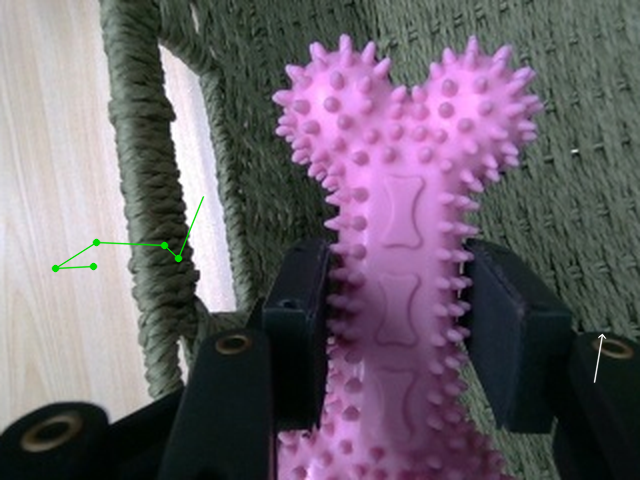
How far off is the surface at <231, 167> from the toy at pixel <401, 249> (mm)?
about 86mm
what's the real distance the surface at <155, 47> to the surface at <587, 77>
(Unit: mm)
about 171mm
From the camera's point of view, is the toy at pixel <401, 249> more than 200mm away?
no
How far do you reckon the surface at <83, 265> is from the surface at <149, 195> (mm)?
about 179mm
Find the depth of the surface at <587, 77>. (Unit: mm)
about 178mm
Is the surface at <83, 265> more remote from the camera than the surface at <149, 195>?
yes
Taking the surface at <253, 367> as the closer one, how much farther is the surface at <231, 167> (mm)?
about 83mm
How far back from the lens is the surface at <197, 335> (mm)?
about 96mm
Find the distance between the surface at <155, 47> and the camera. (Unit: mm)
about 115mm
